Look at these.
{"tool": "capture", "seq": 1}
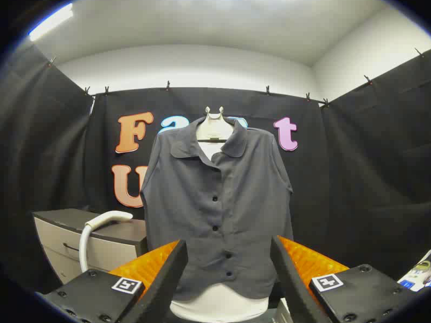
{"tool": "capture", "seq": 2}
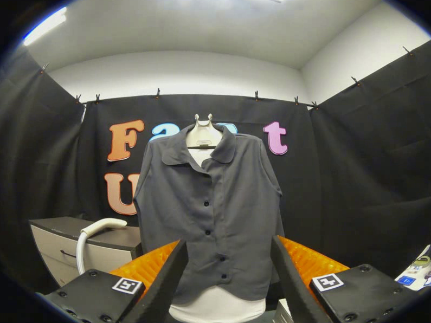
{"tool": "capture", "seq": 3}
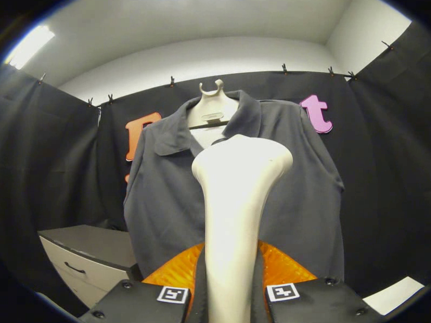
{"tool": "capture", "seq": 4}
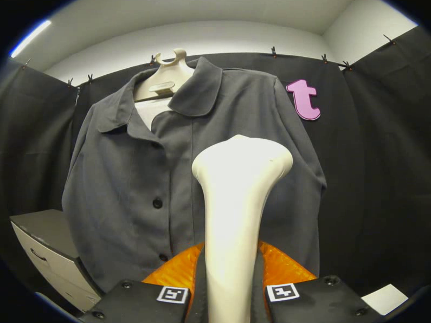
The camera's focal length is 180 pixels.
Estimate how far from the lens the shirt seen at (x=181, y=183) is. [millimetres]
That's 229 mm.

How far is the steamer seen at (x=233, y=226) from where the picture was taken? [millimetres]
109 mm from the camera.

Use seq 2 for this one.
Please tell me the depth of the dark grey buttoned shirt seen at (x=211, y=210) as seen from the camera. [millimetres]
488 mm from the camera.

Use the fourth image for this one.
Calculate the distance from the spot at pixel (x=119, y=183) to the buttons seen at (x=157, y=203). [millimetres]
Around 76 mm.

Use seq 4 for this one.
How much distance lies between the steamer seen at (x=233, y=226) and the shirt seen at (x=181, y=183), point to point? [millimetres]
I'd say 133 mm.

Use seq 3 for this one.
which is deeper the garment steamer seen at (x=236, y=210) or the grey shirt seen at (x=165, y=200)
The grey shirt.

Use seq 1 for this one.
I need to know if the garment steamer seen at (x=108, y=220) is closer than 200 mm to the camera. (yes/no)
No

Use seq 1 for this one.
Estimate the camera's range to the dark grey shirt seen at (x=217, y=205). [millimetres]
About 482 mm from the camera.

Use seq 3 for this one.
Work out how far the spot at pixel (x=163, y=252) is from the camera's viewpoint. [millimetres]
The camera is 297 mm from the spot at pixel (x=163, y=252).

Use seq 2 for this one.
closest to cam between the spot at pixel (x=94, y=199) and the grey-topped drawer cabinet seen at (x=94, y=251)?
The nearer one is the grey-topped drawer cabinet seen at (x=94, y=251).

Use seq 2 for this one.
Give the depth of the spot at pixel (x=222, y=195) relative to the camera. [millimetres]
Looks like 506 mm.

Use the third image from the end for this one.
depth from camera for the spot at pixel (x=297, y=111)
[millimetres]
The spot at pixel (x=297, y=111) sits about 1290 mm away.

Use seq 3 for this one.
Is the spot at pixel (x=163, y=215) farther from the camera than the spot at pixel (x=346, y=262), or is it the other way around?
The spot at pixel (x=346, y=262) is farther.

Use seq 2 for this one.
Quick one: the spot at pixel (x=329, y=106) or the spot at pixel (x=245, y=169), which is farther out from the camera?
I'd go with the spot at pixel (x=329, y=106).

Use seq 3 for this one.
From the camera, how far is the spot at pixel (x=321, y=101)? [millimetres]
Depth: 881 mm.

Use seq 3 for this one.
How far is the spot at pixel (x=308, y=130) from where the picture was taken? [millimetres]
It's 294 mm away.

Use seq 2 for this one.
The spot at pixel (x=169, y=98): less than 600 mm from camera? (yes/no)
No

